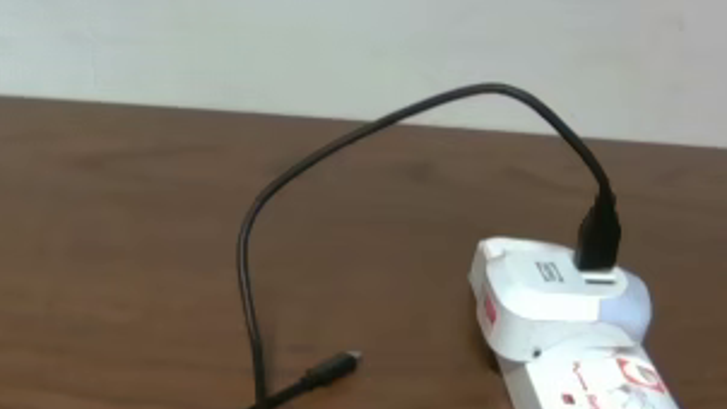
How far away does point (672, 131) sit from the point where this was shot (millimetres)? around 661mm
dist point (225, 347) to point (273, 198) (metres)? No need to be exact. around 0.16m
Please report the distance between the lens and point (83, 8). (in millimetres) around 561mm
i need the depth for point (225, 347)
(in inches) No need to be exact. around 15in
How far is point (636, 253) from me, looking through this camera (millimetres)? around 515mm
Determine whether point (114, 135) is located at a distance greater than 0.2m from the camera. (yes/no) yes
